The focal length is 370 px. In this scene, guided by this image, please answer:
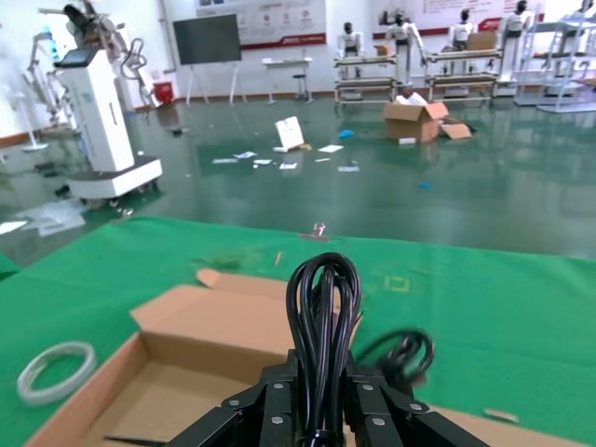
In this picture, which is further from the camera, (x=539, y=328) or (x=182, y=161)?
(x=182, y=161)

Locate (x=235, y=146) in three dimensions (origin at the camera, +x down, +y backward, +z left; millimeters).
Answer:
(-1039, -4785, 849)

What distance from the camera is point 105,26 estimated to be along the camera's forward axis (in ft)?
9.207

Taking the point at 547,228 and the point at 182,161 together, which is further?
the point at 182,161

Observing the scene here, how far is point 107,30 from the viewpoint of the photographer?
281.4cm

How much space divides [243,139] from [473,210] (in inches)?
131.80

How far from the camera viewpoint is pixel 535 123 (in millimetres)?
5101

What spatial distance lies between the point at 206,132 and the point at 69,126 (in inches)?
95.61

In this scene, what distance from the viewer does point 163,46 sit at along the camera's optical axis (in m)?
7.535

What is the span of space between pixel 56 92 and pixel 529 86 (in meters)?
7.957

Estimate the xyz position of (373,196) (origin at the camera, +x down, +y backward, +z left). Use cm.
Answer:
(-24.6, -311.0, -62.9)

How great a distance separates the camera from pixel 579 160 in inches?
144.78

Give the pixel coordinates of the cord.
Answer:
(321, 308)

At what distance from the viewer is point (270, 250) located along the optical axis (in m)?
0.777

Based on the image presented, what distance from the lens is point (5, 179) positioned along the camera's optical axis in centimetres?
408.4

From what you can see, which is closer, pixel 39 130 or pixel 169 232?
pixel 169 232

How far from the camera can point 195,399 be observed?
0.451 m

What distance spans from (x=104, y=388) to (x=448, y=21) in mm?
7547
